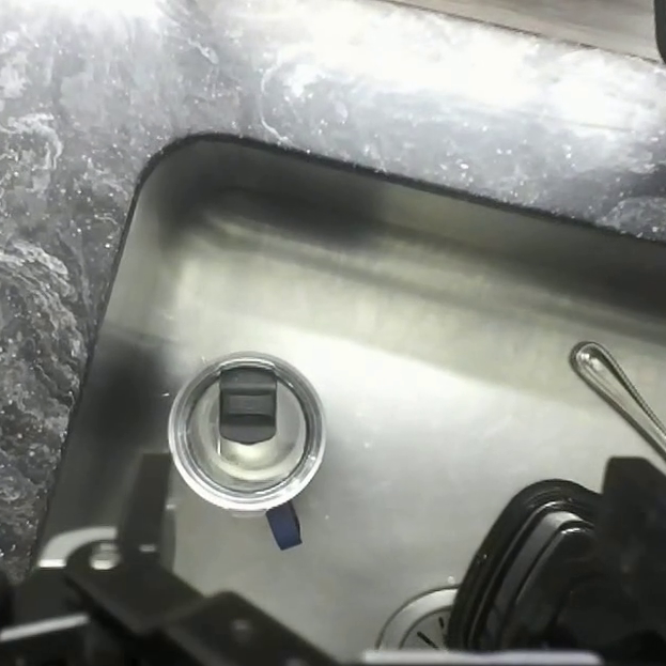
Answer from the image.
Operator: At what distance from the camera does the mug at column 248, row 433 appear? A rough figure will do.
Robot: 44 cm.
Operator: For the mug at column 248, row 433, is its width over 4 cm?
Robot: Yes.
